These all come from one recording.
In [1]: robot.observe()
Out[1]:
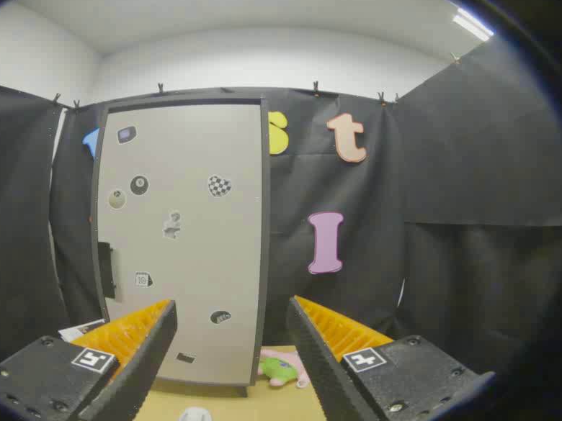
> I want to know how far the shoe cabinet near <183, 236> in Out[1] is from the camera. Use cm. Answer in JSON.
{"result_cm": 40.7}
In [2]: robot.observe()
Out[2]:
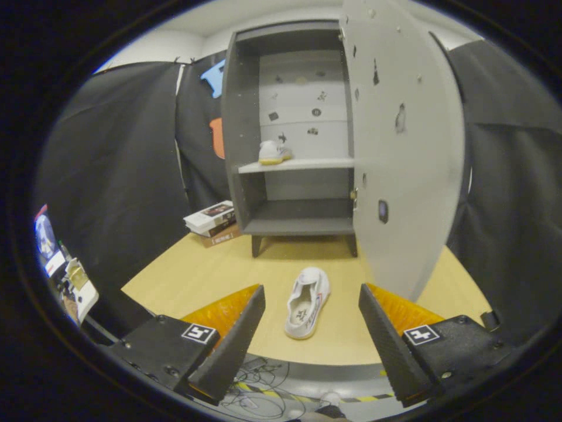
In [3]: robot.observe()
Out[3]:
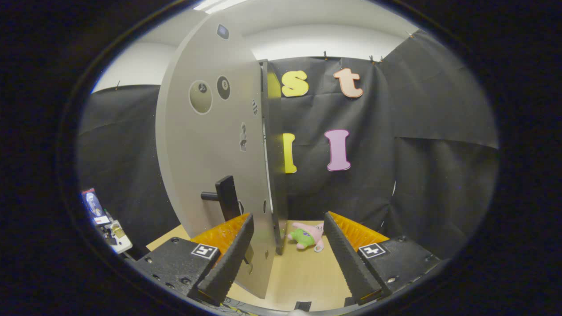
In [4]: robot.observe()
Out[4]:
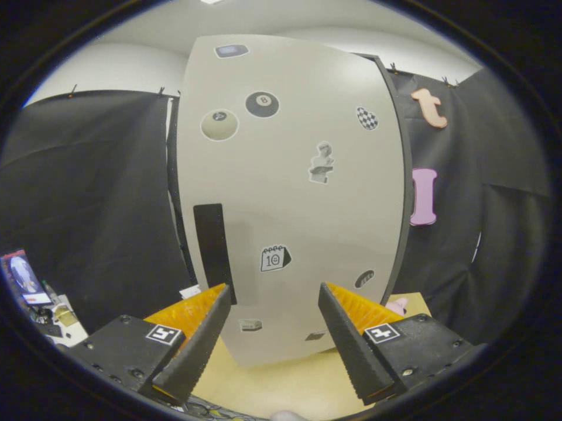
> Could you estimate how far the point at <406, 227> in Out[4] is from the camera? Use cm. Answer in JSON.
{"result_cm": 29.9}
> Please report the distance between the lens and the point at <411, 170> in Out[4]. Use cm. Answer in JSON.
{"result_cm": 27.0}
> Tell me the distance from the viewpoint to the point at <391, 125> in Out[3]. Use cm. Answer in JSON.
{"result_cm": 72.0}
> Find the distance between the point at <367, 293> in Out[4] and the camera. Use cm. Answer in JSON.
{"result_cm": 31.8}
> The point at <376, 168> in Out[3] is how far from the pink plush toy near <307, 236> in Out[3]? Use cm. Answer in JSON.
{"result_cm": 65.9}
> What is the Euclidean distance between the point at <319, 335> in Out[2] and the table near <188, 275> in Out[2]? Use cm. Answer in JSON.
{"result_cm": 47.5}
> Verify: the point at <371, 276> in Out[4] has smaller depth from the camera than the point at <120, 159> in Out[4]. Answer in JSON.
{"result": true}
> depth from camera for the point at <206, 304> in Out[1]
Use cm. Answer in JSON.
{"result_cm": 41.3}
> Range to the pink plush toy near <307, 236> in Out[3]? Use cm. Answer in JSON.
{"result_cm": 59.1}
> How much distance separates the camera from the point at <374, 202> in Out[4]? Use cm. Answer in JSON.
{"result_cm": 26.7}
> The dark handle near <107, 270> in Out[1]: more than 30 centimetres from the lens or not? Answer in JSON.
{"result": true}
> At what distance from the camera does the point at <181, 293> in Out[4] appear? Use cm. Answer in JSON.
{"result_cm": 64.2}
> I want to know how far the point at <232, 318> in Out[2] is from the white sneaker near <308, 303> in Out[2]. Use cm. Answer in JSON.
{"result_cm": 34.0}
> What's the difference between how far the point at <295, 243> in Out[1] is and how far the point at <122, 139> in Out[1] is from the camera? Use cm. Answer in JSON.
{"result_cm": 59.6}
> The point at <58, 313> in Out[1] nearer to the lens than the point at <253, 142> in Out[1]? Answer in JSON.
{"result": false}
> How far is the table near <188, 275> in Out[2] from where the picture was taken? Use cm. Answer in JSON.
{"result_cm": 56.0}
